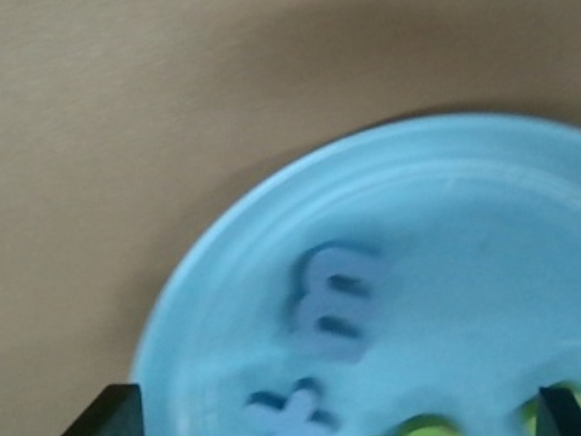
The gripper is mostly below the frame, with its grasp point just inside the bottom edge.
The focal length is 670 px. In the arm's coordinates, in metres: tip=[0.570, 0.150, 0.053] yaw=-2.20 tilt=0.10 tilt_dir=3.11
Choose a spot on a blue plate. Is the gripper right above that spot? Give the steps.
Blue plate: at (545, 259)
Going straight down, the gripper lands at: (339, 343)
Gap right in the picture ≈ 0.067 m
Gap up in the picture ≈ 0.023 m
Picture right, in the arm's axes = (cos(yaw), sin(yaw)) = (cos(-2.20), sin(-2.20)) = (-0.589, -0.808)
Picture up, in the arm's axes = (-sin(yaw), cos(yaw)) = (0.808, -0.589)
Move = gap right × picture right + gap up × picture up = 0.067 × (-0.589, -0.808) + 0.023 × (0.808, -0.589) = (-0.021, -0.068) m
New position = tip + move = (0.570, 0.150) + (-0.021, -0.068) = (0.549, 0.082) m
Length of the move = √((-0.021)² + (-0.068)²) = 0.071 m
Lined up (within 0.02 m)? 0.071 ≥ 0.02, so no
